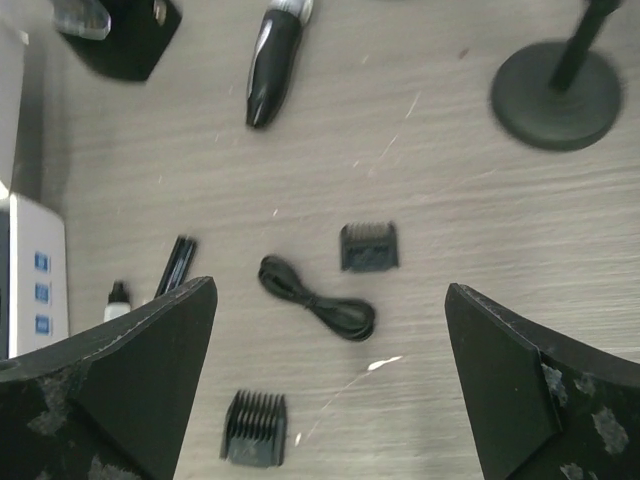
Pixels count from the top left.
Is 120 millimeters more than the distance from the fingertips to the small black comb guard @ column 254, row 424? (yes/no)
no

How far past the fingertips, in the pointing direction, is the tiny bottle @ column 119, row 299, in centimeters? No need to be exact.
12 centimeters

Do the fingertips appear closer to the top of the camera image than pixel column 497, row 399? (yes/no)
yes

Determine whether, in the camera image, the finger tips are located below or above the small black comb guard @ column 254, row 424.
above

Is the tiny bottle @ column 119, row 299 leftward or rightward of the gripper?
left

